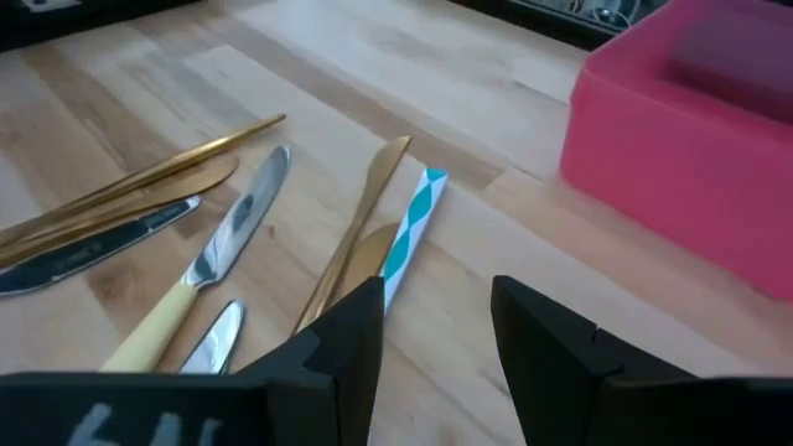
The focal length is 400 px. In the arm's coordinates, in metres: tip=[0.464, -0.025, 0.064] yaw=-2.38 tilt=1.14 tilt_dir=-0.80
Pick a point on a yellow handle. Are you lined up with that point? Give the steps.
Yellow handle: pixel (159, 325)
Going straight down, the gripper lands at: (432, 392)
Gap right in the image ~ -0.113 m
Gap up in the image ~ 0.023 m
Image right, in the arm's axes = (cos(yaw), sin(yaw)) = (cos(-2.38), sin(-2.38)) = (-0.724, -0.690)
Image up, in the arm's axes = (-sin(yaw), cos(yaw)) = (0.690, -0.724)
Move = gap right * image right + gap up * image up = -0.113 * (-0.724, -0.690) + 0.023 * (0.690, -0.724) = (0.098, 0.061) m
New position = tip + move = (0.464, -0.025) + (0.098, 0.061) = (0.562, 0.036) m
Distance to move = sqrt(0.098**2 + 0.061**2) = 0.115 m
Lined up (within 0.02 m)? 0.115 >= 0.02, so no
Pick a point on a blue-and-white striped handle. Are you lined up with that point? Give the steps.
Blue-and-white striped handle: pixel (409, 237)
Going straight down, the gripper lands at: (432, 392)
Gap right in the image ~ -0.008 m
Gap up in the image ~ 0.070 m
Image right, in the arm's axes = (cos(yaw), sin(yaw)) = (cos(-2.38), sin(-2.38)) = (-0.724, -0.690)
Image up, in the arm's axes = (-sin(yaw), cos(yaw)) = (0.690, -0.724)
Move = gap right * image right + gap up * image up = -0.008 * (-0.724, -0.690) + 0.070 * (0.690, -0.724) = (0.054, -0.045) m
New position = tip + move = (0.464, -0.025) + (0.054, -0.045) = (0.518, -0.070) m
Distance to move = sqrt(0.054**2 + (-0.045)**2) = 0.070 m
Lined up (within 0.02 m)? 0.070 >= 0.02, so no
